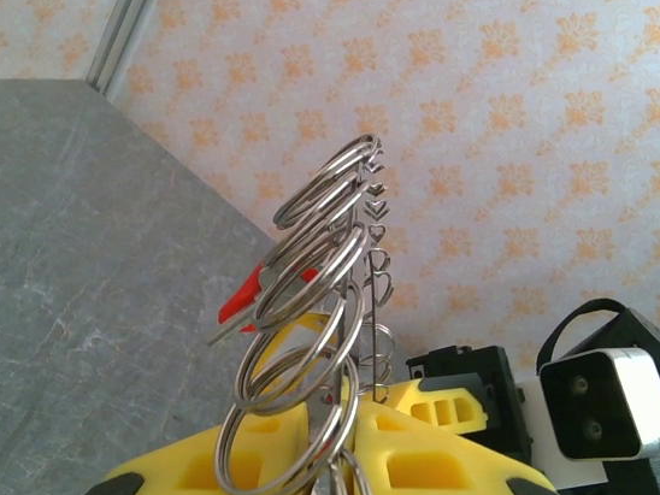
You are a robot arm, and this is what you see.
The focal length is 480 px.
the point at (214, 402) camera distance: 43.9 cm
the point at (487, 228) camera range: 70.7 cm
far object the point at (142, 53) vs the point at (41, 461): the point at (142, 53)
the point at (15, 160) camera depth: 51.2 cm
